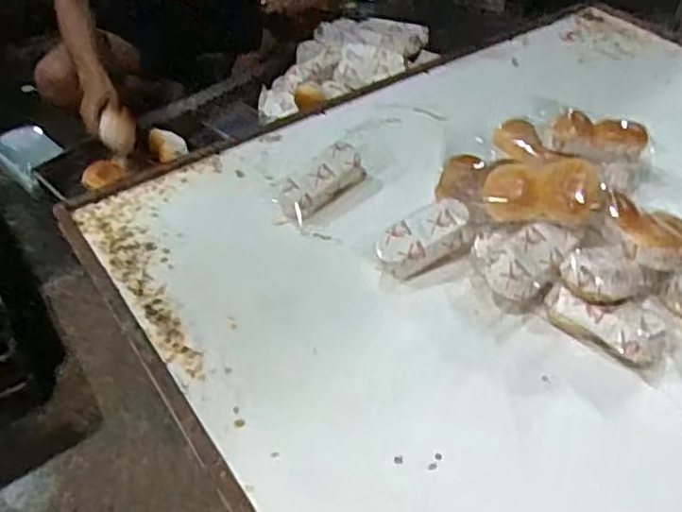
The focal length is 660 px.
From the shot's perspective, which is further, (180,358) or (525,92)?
(525,92)

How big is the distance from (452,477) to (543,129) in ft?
1.941

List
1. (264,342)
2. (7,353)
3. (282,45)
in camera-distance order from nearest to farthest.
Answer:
(264,342), (7,353), (282,45)

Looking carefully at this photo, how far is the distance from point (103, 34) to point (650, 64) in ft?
3.732

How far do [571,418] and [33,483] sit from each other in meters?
0.827

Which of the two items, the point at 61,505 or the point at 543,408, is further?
the point at 61,505

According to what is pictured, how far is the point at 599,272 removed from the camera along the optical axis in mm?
775

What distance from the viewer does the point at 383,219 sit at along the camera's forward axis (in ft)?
3.239

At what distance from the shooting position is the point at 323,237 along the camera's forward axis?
97.4 cm

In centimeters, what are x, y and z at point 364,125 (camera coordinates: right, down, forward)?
(4.0, -22.8, 114.9)

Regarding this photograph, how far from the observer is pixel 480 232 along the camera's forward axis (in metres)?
0.910

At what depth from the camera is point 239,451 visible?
2.348ft

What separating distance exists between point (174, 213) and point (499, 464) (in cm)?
59.8

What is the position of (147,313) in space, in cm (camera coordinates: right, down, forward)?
(-25.3, 7.5, 86.3)

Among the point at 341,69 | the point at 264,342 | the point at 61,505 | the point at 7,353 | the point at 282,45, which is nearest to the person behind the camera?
the point at 264,342

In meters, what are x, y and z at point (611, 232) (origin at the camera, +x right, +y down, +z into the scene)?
(0.341, -0.029, 0.831)

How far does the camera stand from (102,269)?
0.919 metres

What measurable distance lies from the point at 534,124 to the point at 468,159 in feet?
0.464

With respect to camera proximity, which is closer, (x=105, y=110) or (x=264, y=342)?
(x=264, y=342)

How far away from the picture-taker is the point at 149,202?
3.378ft

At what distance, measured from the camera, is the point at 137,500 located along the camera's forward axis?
999mm

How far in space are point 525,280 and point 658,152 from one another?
45.3 centimetres

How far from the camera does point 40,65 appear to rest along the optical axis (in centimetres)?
142.7
